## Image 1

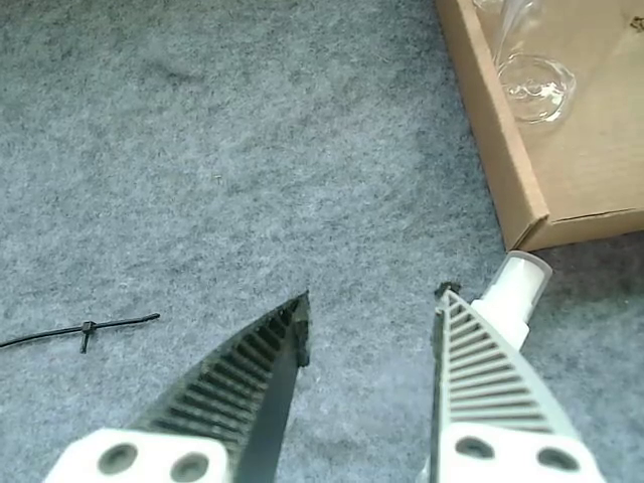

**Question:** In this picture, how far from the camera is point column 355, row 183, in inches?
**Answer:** Depth: 8.1 inches.

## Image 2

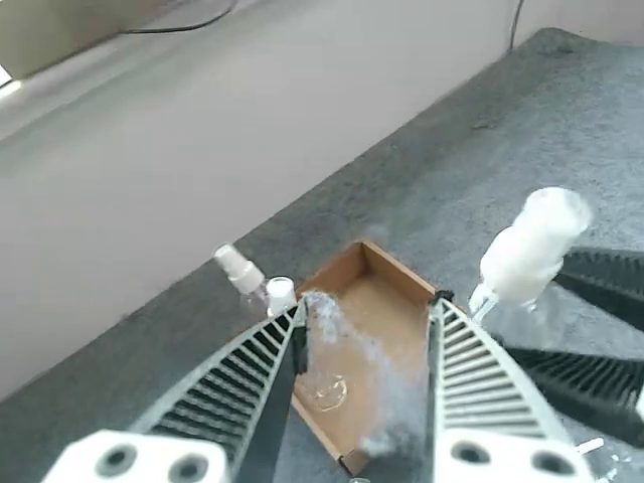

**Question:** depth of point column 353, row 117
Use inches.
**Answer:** Maybe 23.0 inches.

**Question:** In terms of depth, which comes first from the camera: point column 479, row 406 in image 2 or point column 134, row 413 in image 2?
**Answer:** Point column 479, row 406 in image 2 is closest.

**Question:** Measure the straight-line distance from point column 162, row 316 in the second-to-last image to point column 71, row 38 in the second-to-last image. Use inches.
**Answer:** I get 6.9 inches.

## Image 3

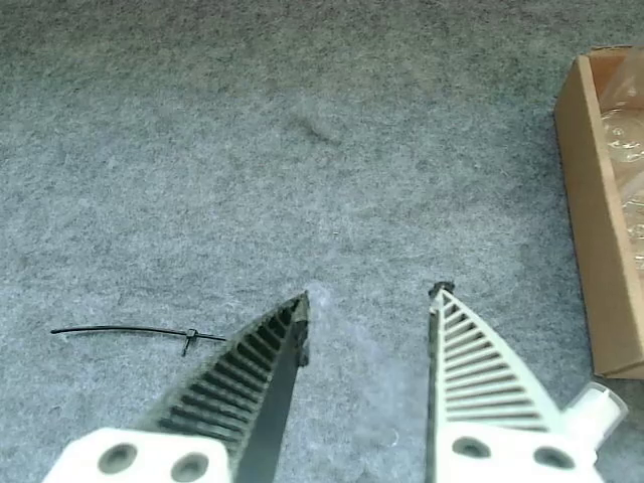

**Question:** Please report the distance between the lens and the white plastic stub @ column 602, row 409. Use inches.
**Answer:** Estimated at 7.3 inches.

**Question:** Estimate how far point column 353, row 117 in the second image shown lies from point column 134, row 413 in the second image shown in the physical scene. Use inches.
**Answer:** Best guess: 16.6 inches.

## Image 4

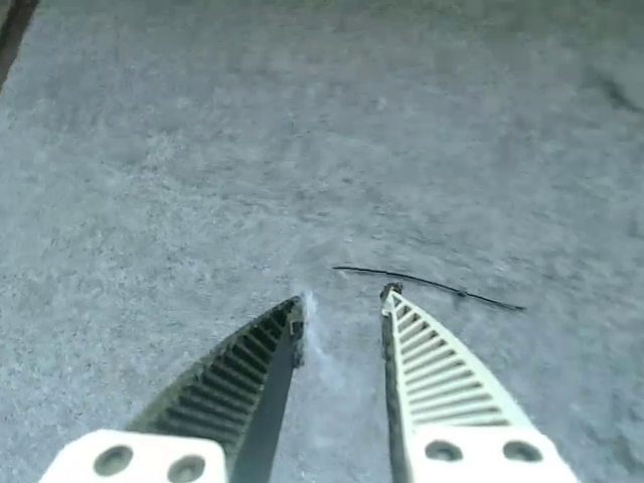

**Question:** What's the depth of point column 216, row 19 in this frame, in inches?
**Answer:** The depth is 12.4 inches.

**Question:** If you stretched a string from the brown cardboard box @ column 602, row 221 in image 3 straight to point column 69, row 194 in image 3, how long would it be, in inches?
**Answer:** Approximately 11.1 inches.

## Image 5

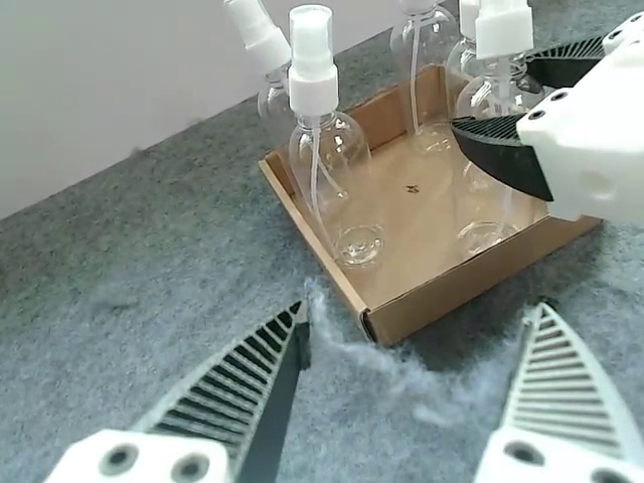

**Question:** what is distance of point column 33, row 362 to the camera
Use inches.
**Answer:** 12.1 inches, roughly.

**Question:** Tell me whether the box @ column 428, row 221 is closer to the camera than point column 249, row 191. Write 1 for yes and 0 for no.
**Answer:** 1

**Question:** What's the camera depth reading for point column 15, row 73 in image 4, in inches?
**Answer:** Depth: 14.2 inches.

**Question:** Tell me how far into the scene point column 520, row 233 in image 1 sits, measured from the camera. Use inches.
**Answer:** About 6.4 inches.

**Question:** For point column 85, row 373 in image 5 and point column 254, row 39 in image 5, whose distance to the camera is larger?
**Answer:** Point column 85, row 373 in image 5 is farther.

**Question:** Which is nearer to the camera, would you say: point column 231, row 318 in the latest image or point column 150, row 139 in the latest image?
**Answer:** That's point column 231, row 318 in the latest image.

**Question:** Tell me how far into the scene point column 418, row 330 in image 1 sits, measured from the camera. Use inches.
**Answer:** 7.2 inches or so.

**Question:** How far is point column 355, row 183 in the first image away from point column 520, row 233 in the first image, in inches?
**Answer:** Close to 2.9 inches.

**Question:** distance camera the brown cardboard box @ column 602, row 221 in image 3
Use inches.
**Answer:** Its depth is about 7.7 inches.

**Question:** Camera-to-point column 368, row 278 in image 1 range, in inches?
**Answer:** Point column 368, row 278 in image 1 sits about 7.6 inches away.

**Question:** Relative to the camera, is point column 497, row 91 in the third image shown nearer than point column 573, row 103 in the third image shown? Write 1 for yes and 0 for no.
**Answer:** 0

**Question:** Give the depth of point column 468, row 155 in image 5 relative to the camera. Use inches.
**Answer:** Somewhere near 7.1 inches.

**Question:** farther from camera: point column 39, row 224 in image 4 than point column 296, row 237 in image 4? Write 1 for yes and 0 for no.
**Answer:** 1

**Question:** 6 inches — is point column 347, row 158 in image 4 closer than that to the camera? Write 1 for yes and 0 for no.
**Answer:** 0

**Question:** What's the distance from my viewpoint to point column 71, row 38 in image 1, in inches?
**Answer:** Roughly 10.3 inches.

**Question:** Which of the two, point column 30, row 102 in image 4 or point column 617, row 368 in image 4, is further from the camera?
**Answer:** It's point column 30, row 102 in image 4.

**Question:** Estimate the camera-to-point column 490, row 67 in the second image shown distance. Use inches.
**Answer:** 26.6 inches from the camera.

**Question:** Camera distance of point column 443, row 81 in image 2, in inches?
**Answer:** Somewhere near 25.3 inches.

